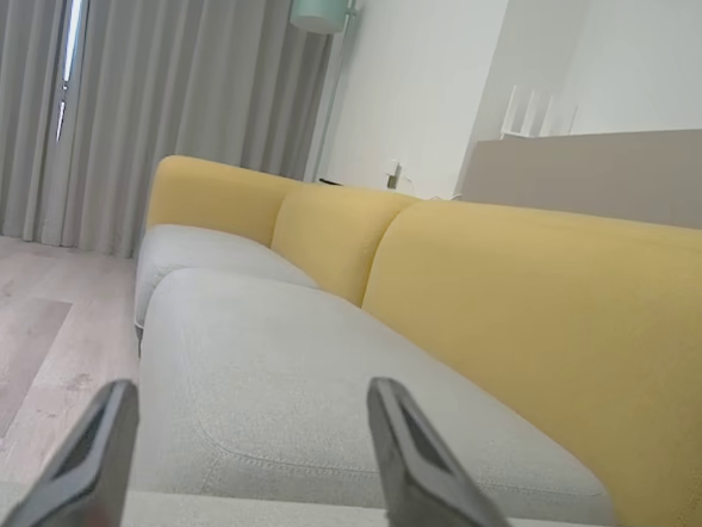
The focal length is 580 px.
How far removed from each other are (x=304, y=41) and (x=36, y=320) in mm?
2497

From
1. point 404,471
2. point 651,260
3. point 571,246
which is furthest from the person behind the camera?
point 571,246

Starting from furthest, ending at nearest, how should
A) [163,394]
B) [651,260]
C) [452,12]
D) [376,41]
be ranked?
[376,41], [452,12], [651,260], [163,394]

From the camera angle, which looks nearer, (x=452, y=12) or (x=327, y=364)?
(x=327, y=364)

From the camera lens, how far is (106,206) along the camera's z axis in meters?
3.39

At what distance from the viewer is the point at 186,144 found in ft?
11.52

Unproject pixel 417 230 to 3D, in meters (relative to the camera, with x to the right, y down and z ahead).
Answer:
(0.163, -0.079, 1.565)

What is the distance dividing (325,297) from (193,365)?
74.5 centimetres

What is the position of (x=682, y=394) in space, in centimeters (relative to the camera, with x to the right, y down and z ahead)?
(40.6, 16.4, 77.4)

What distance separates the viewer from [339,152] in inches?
126.14

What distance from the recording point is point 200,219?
2.77 meters

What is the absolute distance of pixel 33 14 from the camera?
314.1 centimetres

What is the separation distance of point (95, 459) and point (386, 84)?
9.290 feet

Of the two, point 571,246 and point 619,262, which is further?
point 571,246

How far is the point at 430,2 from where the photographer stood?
2507 mm

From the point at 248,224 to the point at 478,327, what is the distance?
1800mm

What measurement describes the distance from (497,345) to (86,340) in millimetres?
1295

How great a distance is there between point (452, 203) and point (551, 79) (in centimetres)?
74.5

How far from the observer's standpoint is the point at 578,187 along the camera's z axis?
5.032ft

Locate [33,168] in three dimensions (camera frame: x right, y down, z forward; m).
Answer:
(-1.830, -0.569, 3.227)

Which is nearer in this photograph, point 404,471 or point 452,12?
point 404,471

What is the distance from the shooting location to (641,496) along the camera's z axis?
0.78 metres

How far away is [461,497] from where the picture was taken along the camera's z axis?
7.7 centimetres
